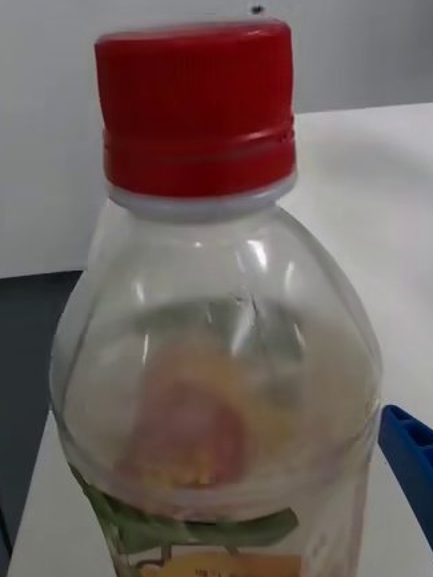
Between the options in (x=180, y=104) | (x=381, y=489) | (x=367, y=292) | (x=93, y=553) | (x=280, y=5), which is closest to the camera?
(x=180, y=104)

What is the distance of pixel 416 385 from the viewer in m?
0.315

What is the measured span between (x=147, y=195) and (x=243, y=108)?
0.019 m

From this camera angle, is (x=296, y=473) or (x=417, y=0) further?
(x=417, y=0)

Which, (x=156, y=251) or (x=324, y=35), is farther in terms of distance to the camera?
(x=324, y=35)

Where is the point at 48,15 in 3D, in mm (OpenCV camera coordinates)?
(-495, -809, 1493)

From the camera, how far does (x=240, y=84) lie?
7.0 centimetres

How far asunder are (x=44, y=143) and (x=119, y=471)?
1767 mm

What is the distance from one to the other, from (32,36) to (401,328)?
1.548 m

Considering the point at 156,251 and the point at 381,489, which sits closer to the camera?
the point at 156,251

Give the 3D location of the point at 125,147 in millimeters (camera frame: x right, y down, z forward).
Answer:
(-13, -21, 76)

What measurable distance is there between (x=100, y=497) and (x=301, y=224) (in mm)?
428

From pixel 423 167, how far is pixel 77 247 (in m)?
1.479

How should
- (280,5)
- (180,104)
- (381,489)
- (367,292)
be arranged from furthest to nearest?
1. (280,5)
2. (367,292)
3. (381,489)
4. (180,104)

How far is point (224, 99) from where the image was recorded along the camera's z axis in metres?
0.070

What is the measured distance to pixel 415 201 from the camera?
542 millimetres

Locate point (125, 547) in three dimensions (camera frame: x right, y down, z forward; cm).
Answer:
(-1.7, 4.8, 9.7)

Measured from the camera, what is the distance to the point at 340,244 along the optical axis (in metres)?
0.471

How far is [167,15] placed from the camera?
1.546 meters

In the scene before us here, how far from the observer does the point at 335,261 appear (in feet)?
1.469

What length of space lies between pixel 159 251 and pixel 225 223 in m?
0.011

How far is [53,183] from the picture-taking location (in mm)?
1762

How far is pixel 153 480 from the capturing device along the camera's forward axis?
8.5 centimetres
